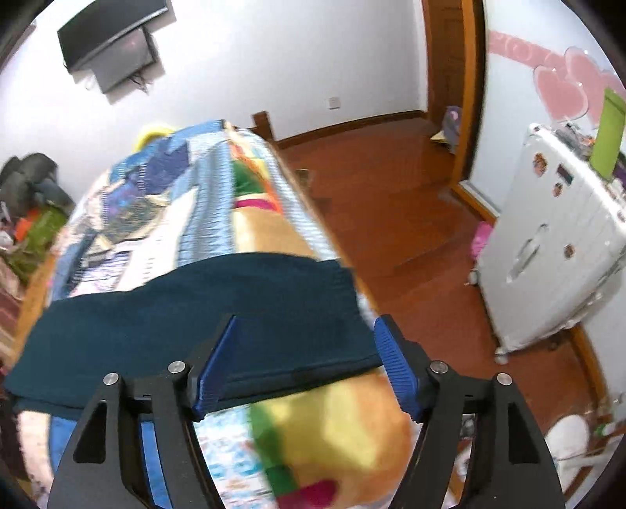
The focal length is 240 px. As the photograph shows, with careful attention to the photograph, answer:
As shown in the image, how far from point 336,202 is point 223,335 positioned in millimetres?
1121

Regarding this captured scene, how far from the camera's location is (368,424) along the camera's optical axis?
5.51 inches

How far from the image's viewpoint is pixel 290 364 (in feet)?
0.579

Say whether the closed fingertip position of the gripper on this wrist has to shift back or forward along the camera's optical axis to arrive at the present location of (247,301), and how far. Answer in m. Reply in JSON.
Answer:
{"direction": "forward", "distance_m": 0.089}

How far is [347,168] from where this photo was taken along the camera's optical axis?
1332 mm

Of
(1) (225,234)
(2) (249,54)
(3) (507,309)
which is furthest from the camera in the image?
(2) (249,54)

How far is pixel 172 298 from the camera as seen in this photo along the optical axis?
0.736 ft

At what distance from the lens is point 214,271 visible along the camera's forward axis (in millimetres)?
239

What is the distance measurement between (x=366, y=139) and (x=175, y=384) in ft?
5.809

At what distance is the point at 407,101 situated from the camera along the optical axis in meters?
1.630

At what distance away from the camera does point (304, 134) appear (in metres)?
1.615

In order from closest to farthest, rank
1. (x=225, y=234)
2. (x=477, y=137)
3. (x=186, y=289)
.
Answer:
(x=186, y=289), (x=225, y=234), (x=477, y=137)

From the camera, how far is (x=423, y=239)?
92.6cm

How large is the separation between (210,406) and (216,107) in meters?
1.669

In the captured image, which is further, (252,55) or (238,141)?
(252,55)

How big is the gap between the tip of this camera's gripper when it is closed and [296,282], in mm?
118

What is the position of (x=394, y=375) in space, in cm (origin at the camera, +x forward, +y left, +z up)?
(8.3, -3.4, -4.6)

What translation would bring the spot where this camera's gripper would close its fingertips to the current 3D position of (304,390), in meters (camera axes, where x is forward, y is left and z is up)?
(0.034, 0.003, -0.062)

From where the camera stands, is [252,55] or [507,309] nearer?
[507,309]

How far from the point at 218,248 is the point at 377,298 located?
0.655 metres

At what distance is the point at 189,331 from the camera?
0.654 ft

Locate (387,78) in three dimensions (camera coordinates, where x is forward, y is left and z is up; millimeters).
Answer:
(1432, -641, 1425)

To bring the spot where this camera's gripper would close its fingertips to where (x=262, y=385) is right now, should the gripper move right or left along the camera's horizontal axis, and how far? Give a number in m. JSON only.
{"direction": "left", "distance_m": 0.032}

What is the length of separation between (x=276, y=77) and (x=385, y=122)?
37.97 inches

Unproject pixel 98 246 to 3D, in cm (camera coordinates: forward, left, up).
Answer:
(41.1, 48.9, 3.1)

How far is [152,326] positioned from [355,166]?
1353 mm
